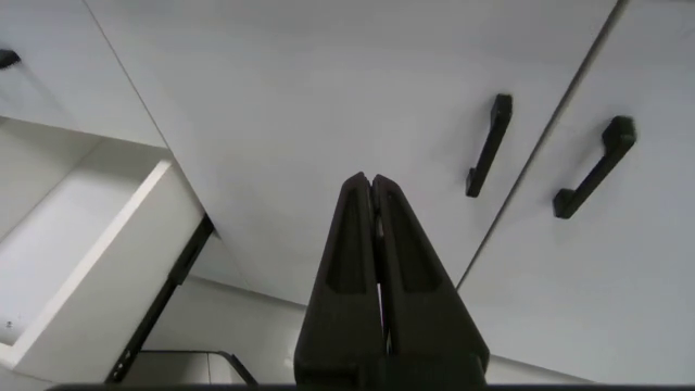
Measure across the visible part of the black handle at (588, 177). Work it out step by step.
True size ≈ 10.6 cm
Edges: (558, 218), (632, 119)
Size in the image = √((632 - 558)² + (218 - 119)²) = 124 px
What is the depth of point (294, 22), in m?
0.27
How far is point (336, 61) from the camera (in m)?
0.28
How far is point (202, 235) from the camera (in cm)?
57.6
